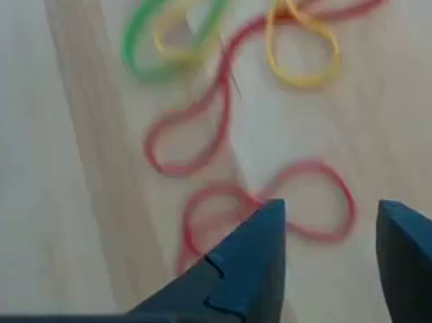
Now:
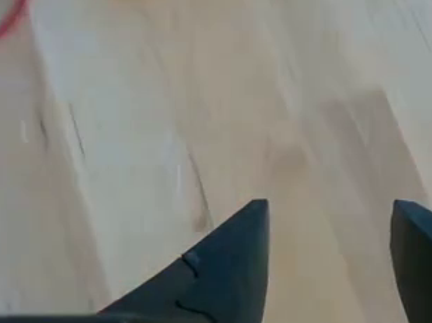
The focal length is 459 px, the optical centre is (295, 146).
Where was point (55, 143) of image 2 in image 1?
hidden
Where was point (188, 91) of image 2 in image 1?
[390, 178]
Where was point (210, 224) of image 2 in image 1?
out of view
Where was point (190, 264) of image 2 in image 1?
on the gripper
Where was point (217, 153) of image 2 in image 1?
out of view
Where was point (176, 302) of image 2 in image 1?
on the gripper
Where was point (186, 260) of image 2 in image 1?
on the gripper
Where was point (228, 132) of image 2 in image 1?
out of view
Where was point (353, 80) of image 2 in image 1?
out of view
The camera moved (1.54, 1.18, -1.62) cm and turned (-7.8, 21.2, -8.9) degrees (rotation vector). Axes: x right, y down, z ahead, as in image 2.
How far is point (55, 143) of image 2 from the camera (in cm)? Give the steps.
Match in image 1: hidden, so can't triangulate
Estimated depth ≈ 18.4 cm
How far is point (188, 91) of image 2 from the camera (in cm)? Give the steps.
Match in image 1: (390, 178)
Lens distortion: small
With the camera's turn undone = (390, 178) rotated by (7.8, -21.2, 8.9) degrees = (217, 116)
Parallax in x = 217 − 188 = 29 px
Pixels from centre = 217 − 295 = -78 px
Depth = (focal length × move right − pixels from centre × move ahead) ÷ parallax = (459 × 1.54 − (-78) × (-1.62)) ÷ 29 = (706.86 − 126.36) ÷ 29 = 580.5 ÷ 29 = 20.0 cm
